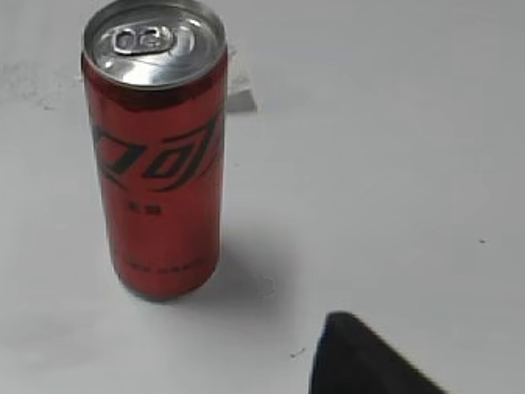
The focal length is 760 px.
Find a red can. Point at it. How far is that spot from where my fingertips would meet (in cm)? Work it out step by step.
Where the fingertips would meet: at (148, 381), depth ≈ 12.1 cm
Red can: at (155, 63), depth ≈ 27.6 cm
Ahead = object depth - fingertip depth = 27.6 - 12.1 = 15.5 cm
Right of the fingertips ≈ 0.1 cm
Down from the fingertips ≈ -8.2 cm
Total distance = √(ahead² + right² + down²) = √(15.5² + 0.1² + (-8.2)²) = 17.5 cm
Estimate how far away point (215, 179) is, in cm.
32.7
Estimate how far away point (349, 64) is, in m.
0.48
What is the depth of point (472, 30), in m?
0.50
